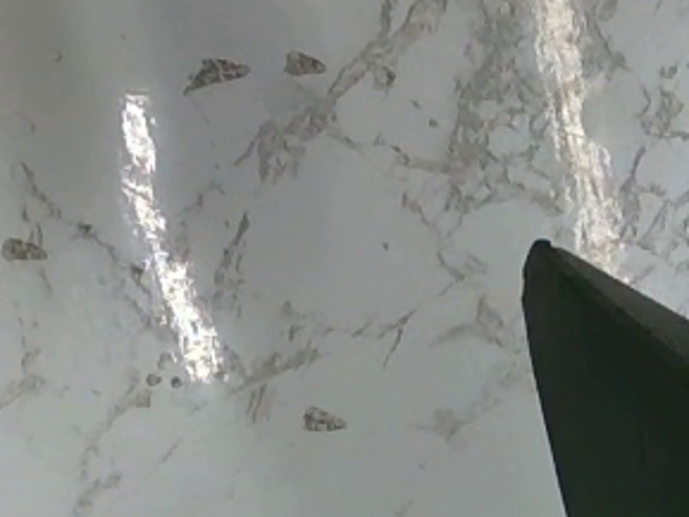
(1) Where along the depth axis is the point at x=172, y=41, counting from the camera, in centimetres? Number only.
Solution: 21
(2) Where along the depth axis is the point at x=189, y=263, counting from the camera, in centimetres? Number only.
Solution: 22
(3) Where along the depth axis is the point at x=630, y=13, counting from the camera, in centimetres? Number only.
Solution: 21
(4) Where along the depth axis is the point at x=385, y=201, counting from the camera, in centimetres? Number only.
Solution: 22
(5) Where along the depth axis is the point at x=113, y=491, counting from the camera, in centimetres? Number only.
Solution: 24
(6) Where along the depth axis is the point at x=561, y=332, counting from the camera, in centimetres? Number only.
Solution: 14
